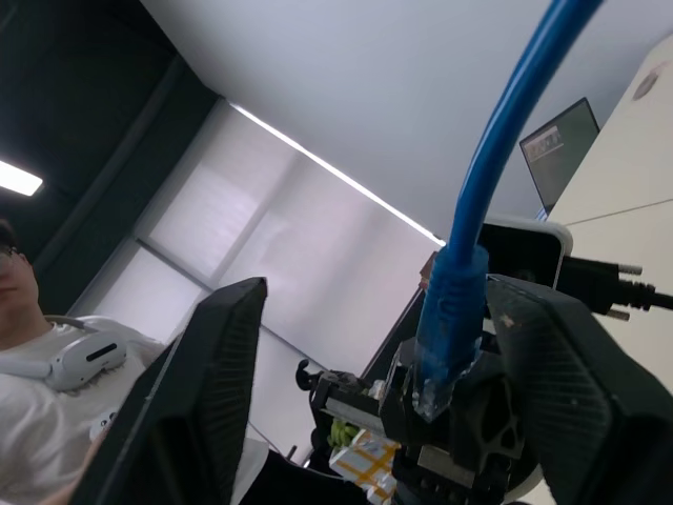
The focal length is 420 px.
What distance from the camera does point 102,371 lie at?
0.822 m

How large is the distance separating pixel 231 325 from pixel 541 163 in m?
1.129

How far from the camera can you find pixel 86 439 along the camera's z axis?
2.390 ft

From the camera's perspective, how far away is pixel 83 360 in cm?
79.1

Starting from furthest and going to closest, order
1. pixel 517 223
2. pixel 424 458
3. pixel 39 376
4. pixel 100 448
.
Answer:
pixel 39 376, pixel 517 223, pixel 424 458, pixel 100 448

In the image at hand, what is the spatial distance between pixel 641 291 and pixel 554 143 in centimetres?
93.8

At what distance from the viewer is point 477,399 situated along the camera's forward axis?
0.314 ft

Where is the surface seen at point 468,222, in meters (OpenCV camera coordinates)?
(0.026, -0.006, 0.078)

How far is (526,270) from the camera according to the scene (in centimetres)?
16.4

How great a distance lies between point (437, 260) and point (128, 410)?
0.062 m

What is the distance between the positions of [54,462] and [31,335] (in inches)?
10.66

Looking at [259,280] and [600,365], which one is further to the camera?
[259,280]

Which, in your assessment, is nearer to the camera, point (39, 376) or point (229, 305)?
point (229, 305)

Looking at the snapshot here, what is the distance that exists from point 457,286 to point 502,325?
0.013 m

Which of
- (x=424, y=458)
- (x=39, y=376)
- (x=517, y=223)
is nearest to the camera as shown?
(x=424, y=458)

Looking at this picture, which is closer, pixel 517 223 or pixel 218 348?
pixel 218 348

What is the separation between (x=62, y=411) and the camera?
740mm

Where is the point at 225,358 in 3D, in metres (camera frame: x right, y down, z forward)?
(-0.018, 0.018, 0.071)

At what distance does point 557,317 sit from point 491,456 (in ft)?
0.164

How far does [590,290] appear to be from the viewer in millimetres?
162

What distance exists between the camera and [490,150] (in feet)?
0.235

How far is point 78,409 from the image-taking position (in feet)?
2.477

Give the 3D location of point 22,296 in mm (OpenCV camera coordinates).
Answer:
(-621, 88, 829)
